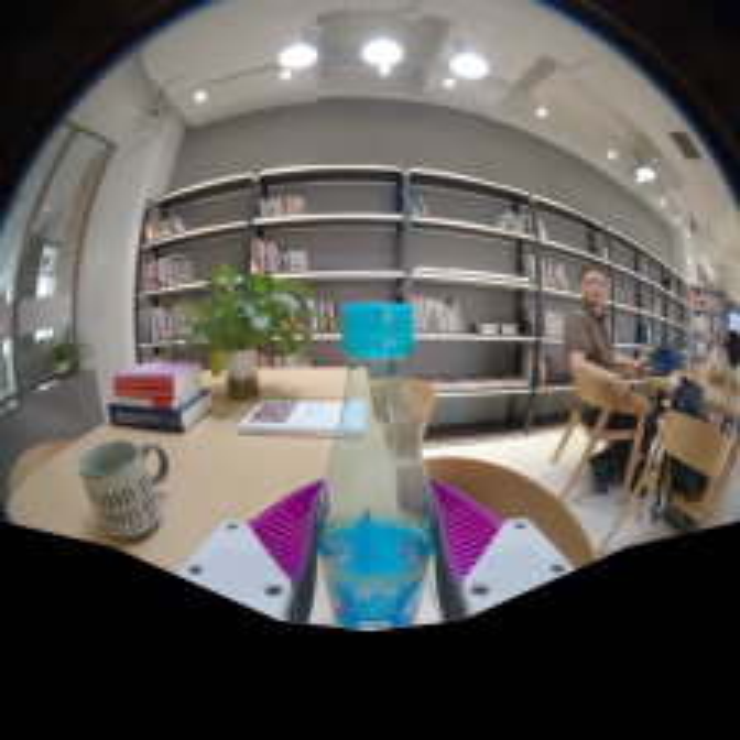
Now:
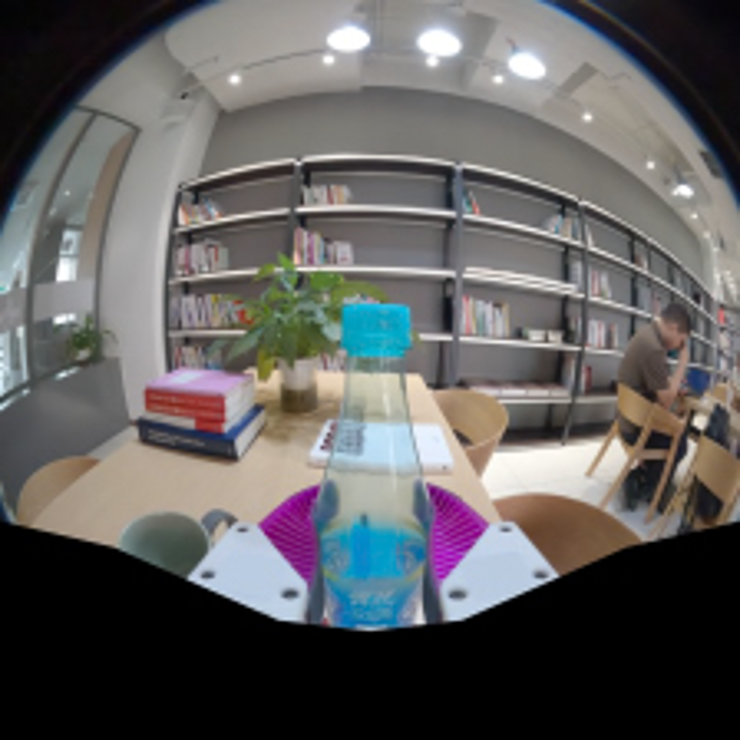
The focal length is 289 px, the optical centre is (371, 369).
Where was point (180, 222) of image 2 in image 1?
[148, 238]
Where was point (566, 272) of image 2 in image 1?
[520, 266]
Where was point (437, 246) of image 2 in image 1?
[388, 248]
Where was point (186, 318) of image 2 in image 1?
[155, 330]
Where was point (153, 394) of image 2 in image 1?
[120, 382]
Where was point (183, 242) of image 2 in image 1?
[151, 257]
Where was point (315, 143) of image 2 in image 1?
[273, 157]
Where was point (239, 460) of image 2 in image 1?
[185, 432]
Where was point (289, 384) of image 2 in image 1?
[232, 374]
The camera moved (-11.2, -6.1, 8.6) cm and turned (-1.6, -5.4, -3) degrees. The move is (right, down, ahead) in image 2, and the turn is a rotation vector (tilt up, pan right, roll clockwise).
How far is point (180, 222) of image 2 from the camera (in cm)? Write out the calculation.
In image 1: (148, 238)
Lens distortion: too large to triangulate
Depth by eye ≈ 168.3 cm
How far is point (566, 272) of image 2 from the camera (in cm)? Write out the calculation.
In image 1: (520, 266)
Lens distortion: too large to triangulate
Depth by eye ≈ 190.6 cm
